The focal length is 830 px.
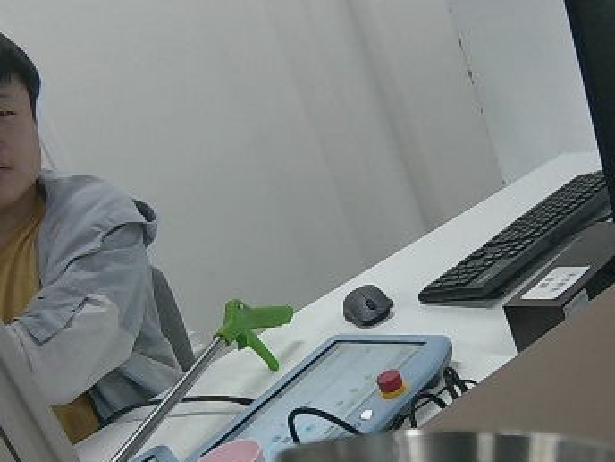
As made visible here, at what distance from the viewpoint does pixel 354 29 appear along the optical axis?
8.408 feet

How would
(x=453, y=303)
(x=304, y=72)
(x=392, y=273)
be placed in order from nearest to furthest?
(x=453, y=303)
(x=392, y=273)
(x=304, y=72)

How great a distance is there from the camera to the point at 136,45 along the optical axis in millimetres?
2553

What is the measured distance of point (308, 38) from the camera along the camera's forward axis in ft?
8.75

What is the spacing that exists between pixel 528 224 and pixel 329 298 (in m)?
0.35

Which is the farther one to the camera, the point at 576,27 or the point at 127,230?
the point at 127,230

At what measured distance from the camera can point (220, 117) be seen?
268.2 centimetres

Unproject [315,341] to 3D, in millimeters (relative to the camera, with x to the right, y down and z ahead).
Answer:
(12, 166, 1249)

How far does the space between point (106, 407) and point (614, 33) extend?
2.919 ft

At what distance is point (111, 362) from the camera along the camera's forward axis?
4.003 feet

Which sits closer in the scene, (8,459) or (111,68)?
(8,459)

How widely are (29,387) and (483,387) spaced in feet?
1.24

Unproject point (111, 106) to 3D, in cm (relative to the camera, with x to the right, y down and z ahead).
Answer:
(-56.5, -35.7, 251.4)

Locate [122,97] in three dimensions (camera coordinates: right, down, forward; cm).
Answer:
(-53.7, -38.6, 252.9)

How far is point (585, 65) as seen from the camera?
0.81 metres

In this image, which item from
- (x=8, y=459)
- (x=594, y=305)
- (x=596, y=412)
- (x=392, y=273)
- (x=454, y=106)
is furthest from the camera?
(x=454, y=106)

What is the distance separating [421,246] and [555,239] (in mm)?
320

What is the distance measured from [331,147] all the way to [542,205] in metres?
1.51

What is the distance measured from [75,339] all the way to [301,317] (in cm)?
37.5

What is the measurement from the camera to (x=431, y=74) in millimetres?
2413

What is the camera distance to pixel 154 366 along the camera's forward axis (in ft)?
4.35

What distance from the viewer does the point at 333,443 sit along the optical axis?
0.707ft

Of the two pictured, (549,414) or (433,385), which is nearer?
(549,414)
